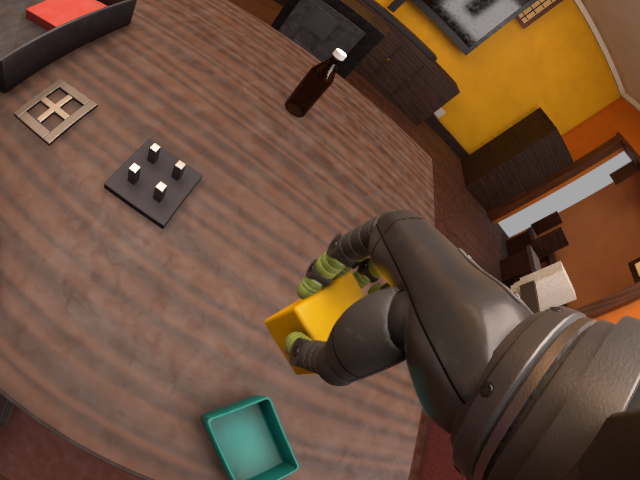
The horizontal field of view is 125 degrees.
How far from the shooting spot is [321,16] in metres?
1.680

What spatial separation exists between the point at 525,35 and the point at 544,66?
19.72 inches

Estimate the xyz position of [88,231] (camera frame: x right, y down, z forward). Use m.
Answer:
(-0.352, -0.013, 0.348)

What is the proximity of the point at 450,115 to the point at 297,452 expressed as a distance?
4.275 m

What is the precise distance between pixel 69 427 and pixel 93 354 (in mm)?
115

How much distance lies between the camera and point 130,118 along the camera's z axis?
1.497 feet

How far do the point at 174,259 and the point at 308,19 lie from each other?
209.9 cm

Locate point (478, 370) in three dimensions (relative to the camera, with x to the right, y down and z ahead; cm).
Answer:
(4.0, 3.3, 6.1)

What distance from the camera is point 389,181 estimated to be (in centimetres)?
89.4

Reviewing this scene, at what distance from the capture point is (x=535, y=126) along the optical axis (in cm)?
282.5

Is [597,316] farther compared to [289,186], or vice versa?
[597,316]

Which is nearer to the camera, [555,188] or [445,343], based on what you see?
[445,343]

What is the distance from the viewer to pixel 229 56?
70.5 centimetres

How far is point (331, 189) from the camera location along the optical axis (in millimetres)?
709

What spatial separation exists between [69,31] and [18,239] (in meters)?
0.469

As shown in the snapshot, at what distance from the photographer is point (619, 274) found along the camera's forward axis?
214.4 centimetres

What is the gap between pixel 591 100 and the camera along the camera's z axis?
251.0 cm

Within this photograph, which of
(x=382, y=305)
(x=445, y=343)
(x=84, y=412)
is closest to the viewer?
(x=445, y=343)

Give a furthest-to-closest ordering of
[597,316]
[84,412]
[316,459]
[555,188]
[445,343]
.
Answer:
[555,188], [597,316], [316,459], [84,412], [445,343]

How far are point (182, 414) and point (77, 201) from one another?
0.362 meters

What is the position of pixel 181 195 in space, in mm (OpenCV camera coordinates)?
(-235, -76, 455)

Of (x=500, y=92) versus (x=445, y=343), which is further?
(x=500, y=92)

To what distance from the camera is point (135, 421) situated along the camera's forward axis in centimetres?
28.6
